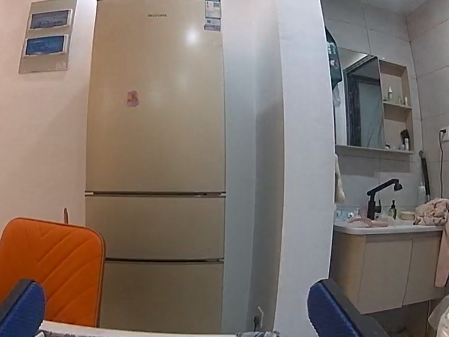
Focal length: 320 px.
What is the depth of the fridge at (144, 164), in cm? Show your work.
True span ~ 51.6 cm
Edge pixels: (86, 164), (225, 164)
Span in the image = 225 - 86 = 139 px
Distance from the camera = focal length * true span / span in the image = 320 * 51.6 / 139 = 118.8 cm
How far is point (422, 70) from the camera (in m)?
1.59
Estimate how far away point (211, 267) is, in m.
1.16
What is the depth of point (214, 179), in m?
1.16
